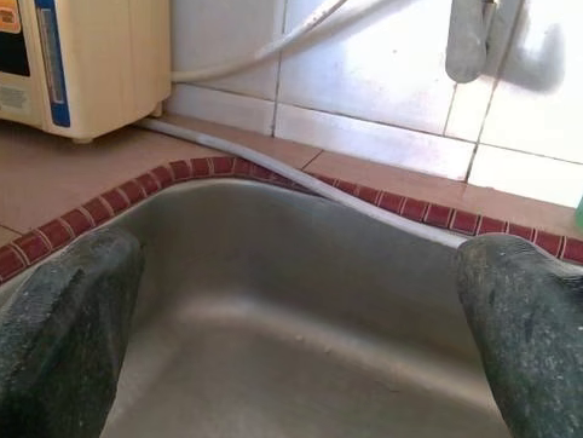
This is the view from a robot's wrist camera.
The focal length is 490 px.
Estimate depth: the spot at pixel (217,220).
roughly 43.0 cm
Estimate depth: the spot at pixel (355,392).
roughly 41.8 cm
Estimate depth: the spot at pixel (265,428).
roughly 37.9 cm
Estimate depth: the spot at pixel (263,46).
roughly 46.4 cm
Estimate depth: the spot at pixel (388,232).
roughly 38.5 cm
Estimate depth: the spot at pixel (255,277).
roughly 45.3 cm
